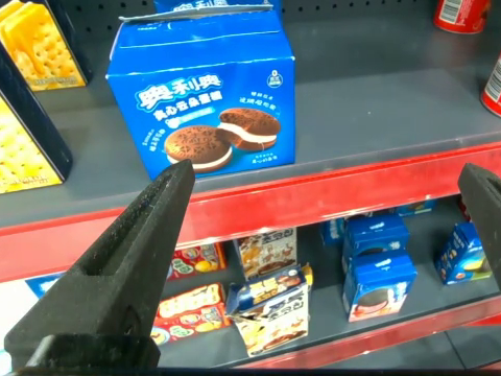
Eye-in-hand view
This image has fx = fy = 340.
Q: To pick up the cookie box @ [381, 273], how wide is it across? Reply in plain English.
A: 12.1 cm
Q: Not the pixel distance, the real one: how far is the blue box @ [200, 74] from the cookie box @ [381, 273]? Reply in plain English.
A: Estimated: 41.7 cm.
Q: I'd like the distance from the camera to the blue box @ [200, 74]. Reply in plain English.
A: 20.4 cm or so.
